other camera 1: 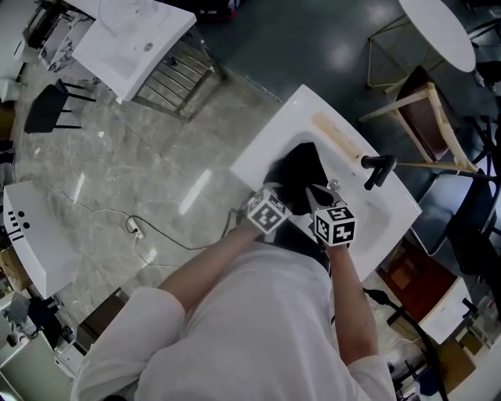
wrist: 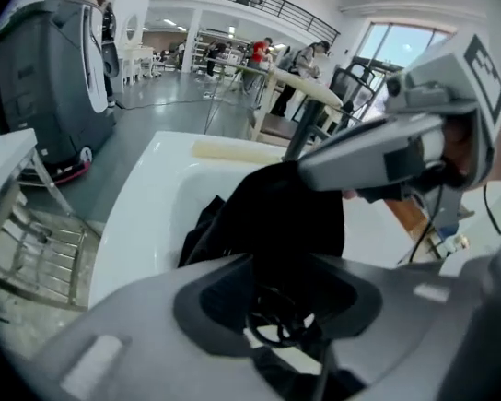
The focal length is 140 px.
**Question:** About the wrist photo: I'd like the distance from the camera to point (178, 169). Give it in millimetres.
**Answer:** Looks like 259mm.

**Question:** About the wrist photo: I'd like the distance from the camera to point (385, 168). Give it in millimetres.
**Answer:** 59mm.

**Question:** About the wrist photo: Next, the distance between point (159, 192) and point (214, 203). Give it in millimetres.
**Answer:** Around 126mm, point to point.

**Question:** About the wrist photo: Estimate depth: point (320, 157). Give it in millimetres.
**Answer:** Approximately 85mm.

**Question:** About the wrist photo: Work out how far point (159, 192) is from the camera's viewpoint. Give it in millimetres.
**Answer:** I'd say 219mm.

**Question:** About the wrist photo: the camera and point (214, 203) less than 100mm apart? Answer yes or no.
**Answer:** No.

